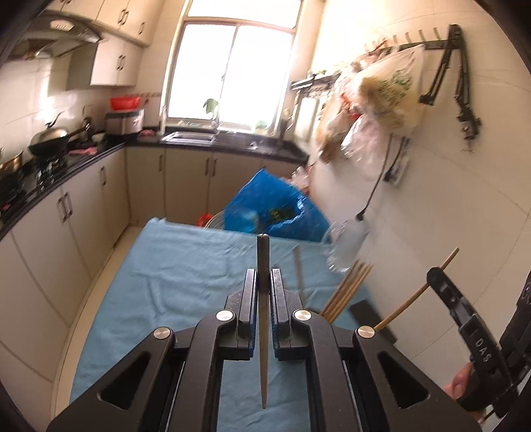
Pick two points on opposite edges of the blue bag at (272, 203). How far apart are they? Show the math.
Actual span ~ 37.8 cm
Edges: (234, 198), (318, 209)
Span in the image = sqrt((318 - 234)**2 + (209 - 198)**2) = 85 px
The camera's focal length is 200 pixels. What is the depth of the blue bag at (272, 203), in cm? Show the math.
Depth = focal length * actual span / span in the image = 200 * 37.8 / 85 = 88.9 cm
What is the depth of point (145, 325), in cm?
32.0
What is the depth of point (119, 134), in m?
1.151
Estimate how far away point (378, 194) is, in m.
0.708
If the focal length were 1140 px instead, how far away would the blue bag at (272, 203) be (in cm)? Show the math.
Depth = focal length * actual span / span in the image = 1140 * 37.8 / 85 = 507.0 cm
